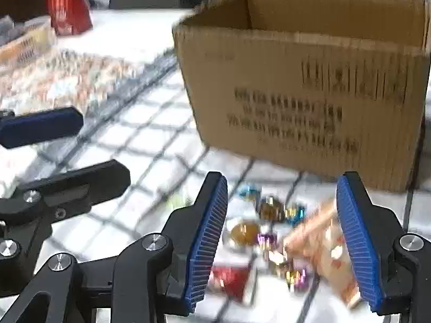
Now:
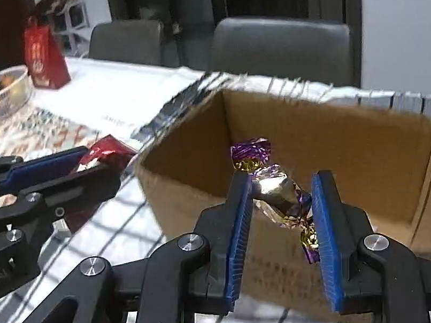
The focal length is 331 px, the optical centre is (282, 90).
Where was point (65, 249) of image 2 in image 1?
[91, 145]
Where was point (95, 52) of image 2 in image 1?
[116, 3]
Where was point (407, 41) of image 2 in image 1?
out of view
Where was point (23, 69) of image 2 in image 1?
[46, 19]
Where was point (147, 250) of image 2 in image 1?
[171, 137]
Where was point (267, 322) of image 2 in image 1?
[282, 185]
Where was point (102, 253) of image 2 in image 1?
[127, 144]
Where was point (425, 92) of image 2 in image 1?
out of view
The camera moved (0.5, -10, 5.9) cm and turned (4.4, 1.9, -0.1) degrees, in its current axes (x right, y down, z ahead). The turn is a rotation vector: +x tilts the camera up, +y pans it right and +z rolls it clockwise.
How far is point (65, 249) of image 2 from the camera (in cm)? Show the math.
Match in image 1: (91, 145)
Lens distortion: too large to triangulate
Depth by eye ≈ 32.5 cm
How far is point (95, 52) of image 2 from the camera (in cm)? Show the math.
Match in image 1: (116, 3)
Lens distortion: too large to triangulate
Depth by eye ≈ 100.0 cm
